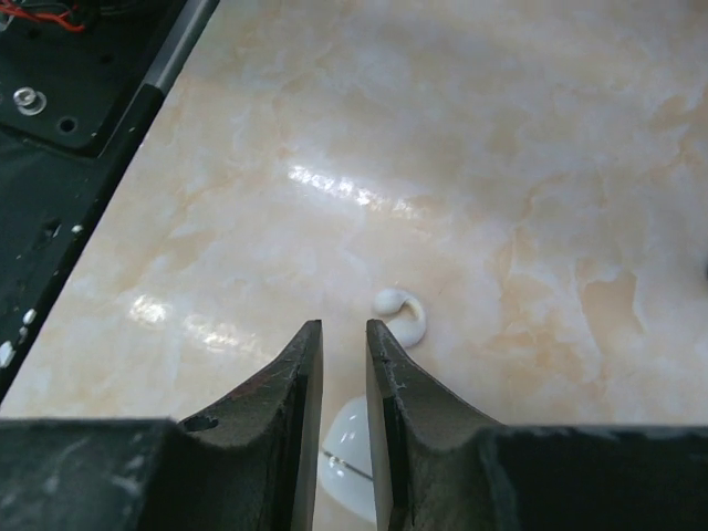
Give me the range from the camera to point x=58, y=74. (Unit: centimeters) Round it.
24 centimeters.
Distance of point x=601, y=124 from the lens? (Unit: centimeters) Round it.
25 centimeters.
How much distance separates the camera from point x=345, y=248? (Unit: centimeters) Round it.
23 centimeters.
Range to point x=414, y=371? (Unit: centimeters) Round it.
10 centimeters.
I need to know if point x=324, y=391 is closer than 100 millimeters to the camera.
No.
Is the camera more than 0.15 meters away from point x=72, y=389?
Yes.
